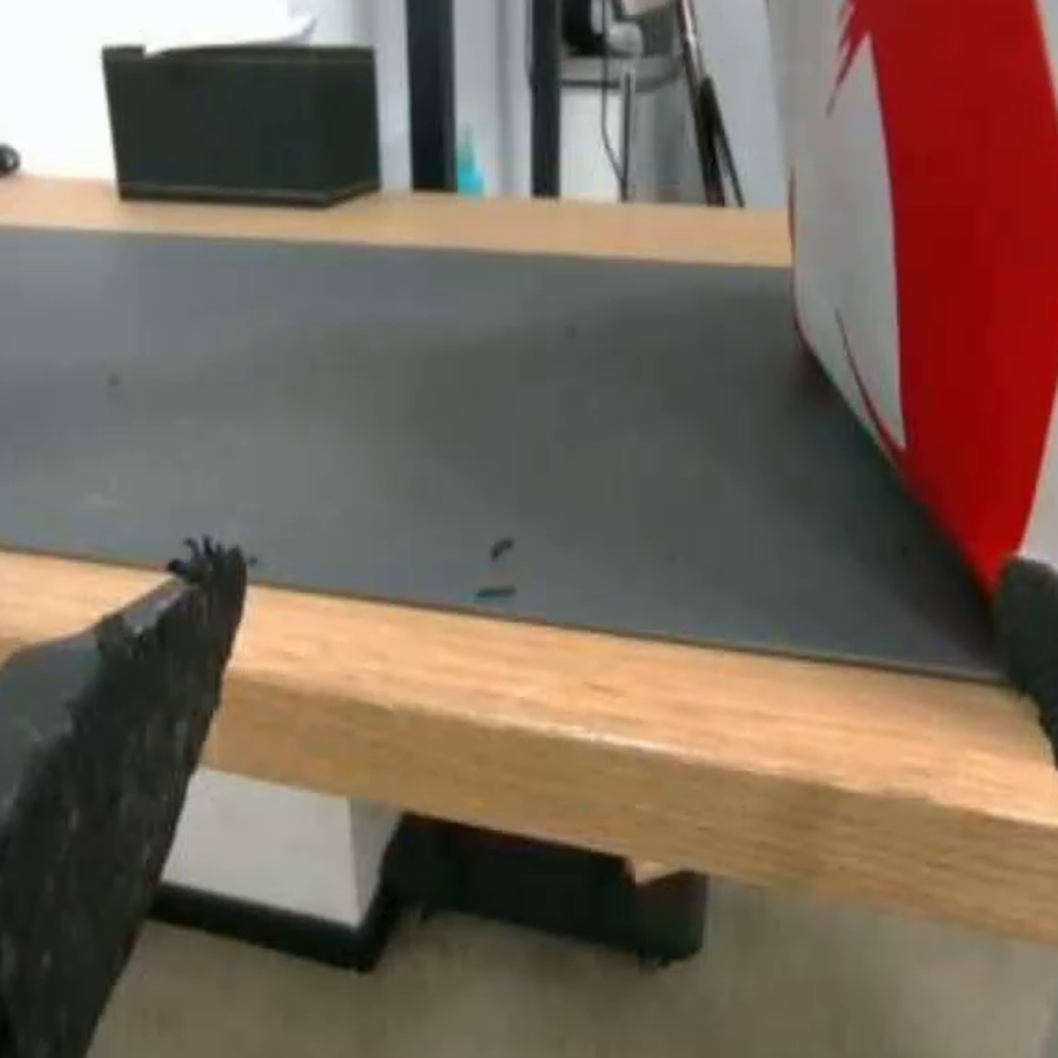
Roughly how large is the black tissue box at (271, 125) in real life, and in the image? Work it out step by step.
True span ≈ 22.8 cm
Edges: (110, 125), (377, 125)
Apparent span = 377 - 110 = 267 px
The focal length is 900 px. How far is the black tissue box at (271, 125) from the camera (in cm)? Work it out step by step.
Depth = focal length · true span / apparent span = 900 · 22.8 / 267 = 76.9 cm
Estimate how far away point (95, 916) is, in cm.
9.5
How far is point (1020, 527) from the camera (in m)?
0.208
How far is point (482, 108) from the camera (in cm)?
133.9
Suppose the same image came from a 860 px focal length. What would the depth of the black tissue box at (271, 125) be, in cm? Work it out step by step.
Depth = focal length · true span / apparent span = 860 · 22.8 / 267 = 73.4 cm
